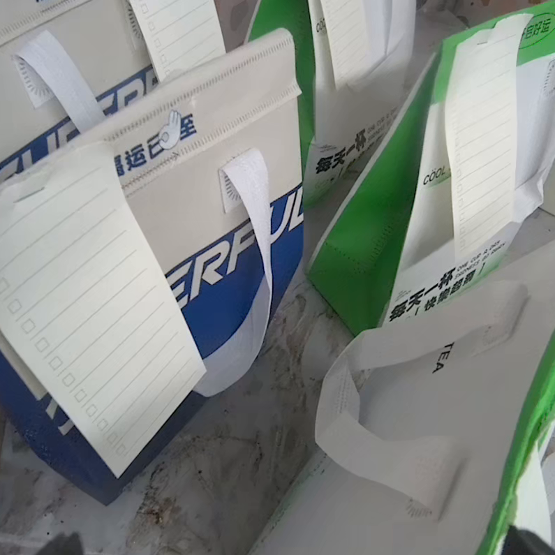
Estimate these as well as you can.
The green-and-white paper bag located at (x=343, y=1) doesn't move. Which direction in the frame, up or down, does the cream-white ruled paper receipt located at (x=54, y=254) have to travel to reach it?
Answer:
up
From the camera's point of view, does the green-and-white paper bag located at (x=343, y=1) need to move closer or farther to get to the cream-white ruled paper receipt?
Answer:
closer
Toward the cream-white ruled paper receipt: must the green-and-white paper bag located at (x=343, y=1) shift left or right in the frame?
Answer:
left
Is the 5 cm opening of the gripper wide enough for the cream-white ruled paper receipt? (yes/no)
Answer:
no
